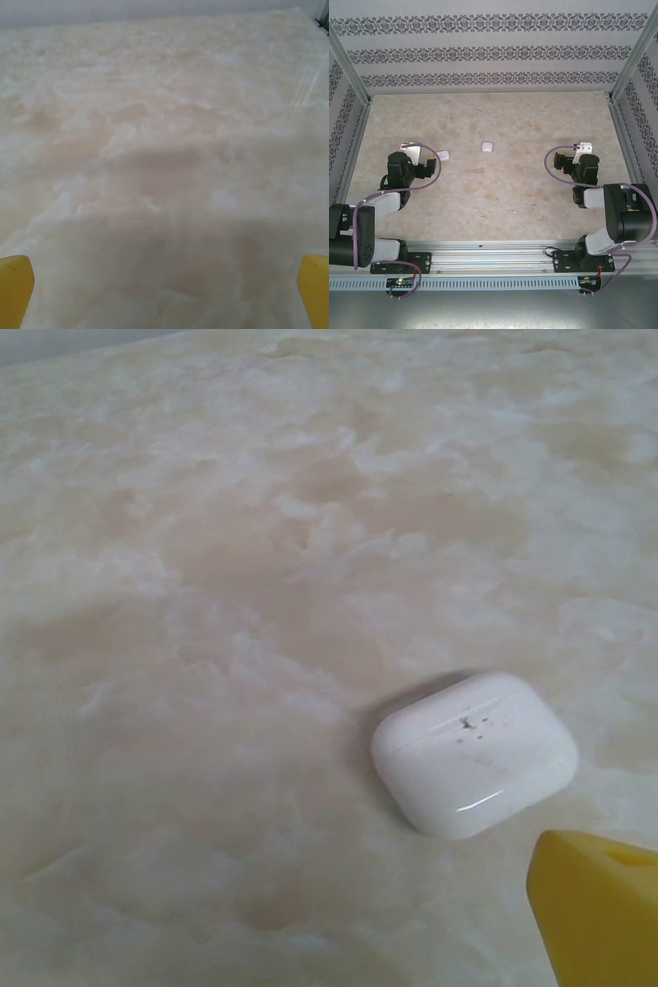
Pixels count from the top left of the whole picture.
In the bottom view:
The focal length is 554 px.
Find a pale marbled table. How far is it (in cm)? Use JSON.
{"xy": [160, 594], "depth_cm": 25.0}
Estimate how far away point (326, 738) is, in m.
0.199
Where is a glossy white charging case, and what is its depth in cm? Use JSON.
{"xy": [474, 753], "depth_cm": 16.9}
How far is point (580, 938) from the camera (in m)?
0.083
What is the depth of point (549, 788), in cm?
16.7
